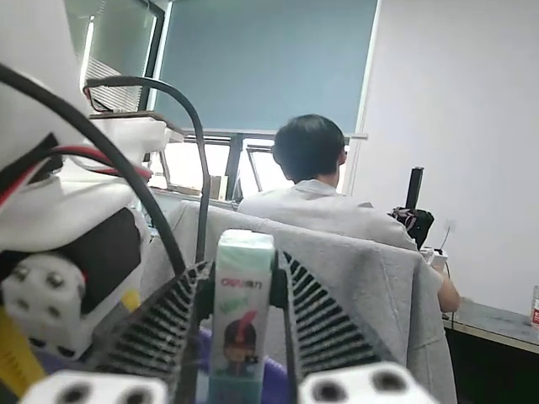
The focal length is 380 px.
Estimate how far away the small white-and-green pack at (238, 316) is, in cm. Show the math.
Physical size ≈ 1.8 cm
Edges: (213, 315), (267, 319)
Size in the image = √((267 − 213)² + (319 − 315)²) = 54 px
Depth = focal length × physical size ÷ size in the image = 380 × 1.8 ÷ 54 = 12.7 cm
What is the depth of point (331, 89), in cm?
211.6
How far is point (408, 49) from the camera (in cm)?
186.5
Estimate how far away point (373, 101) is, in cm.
193.6
